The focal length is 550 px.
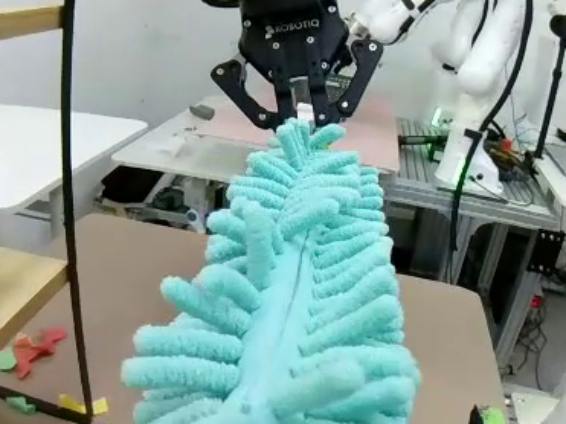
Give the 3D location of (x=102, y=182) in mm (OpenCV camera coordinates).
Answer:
(-865, -153, 2572)

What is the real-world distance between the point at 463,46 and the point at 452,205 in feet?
3.346

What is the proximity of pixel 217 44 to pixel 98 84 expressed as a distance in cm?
85.3

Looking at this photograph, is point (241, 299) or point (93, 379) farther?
point (93, 379)

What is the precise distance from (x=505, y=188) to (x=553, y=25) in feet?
2.305

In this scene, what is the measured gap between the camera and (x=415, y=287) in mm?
741

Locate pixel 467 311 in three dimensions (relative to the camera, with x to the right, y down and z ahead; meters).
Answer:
(0.245, 0.129, 0.695)

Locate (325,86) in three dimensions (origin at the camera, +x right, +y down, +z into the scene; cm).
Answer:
(3.1, -9.3, 40.0)

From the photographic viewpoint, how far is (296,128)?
0.943ft

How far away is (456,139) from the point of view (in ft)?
5.291

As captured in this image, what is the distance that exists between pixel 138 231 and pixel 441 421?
0.498 metres

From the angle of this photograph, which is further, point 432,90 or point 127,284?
point 432,90

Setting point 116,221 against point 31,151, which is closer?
point 116,221

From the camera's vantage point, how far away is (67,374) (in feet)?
1.618

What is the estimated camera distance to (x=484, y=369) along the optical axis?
23.06 inches

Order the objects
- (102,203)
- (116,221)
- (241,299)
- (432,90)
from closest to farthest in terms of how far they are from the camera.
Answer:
(241,299) < (116,221) < (102,203) < (432,90)

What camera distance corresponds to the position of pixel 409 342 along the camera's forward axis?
0.617 metres

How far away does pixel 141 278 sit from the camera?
0.668 m

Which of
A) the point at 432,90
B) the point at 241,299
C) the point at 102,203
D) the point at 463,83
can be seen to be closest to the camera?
the point at 241,299

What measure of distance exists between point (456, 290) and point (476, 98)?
0.962 metres

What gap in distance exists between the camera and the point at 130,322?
0.584 meters

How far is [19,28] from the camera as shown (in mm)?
270

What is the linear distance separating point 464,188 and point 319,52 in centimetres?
131.6
